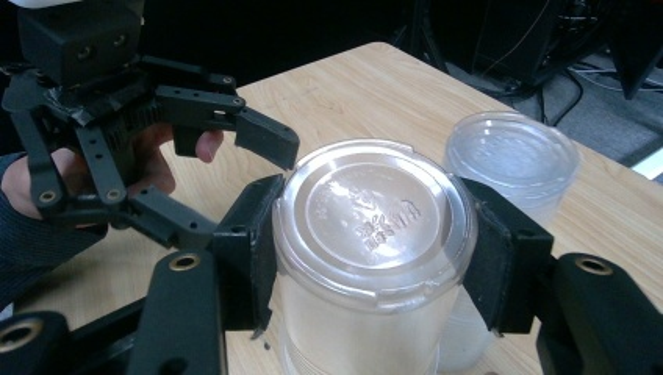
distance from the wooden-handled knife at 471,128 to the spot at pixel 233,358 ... can't see any wooden-handled knife
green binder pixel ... green binder not visible
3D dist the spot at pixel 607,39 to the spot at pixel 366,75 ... 171.0cm
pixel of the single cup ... 374,227
